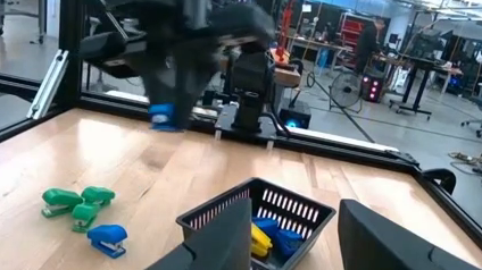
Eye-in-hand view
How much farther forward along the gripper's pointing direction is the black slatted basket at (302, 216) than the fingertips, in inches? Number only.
11.4
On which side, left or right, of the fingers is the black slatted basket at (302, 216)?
right
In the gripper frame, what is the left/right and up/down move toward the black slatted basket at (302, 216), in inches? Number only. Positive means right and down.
[1.4, 6.6]
